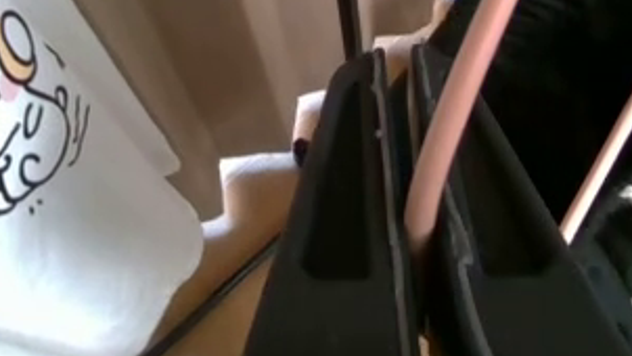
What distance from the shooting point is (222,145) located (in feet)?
4.029

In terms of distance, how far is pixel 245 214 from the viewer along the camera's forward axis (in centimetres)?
127.7

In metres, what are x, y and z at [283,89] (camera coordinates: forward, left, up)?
(1.179, 0.055, 0.157)

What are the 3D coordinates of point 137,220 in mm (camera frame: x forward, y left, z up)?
(730, 186, -42)

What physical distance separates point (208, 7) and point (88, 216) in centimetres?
37.5

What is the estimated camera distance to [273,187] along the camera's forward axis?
51.17 inches

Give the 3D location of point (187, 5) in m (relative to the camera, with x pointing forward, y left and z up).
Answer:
(0.894, 0.170, 0.231)

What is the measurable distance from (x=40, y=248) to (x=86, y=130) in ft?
0.350

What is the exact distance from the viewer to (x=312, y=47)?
1.212 m

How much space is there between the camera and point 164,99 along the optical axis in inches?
38.54

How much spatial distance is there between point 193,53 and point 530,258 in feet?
3.095

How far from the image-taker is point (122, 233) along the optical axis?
2.328 feet

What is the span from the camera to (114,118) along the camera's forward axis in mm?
686

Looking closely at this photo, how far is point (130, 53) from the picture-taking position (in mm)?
842

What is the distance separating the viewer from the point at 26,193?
0.556 m

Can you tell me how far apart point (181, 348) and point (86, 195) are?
0.594 meters
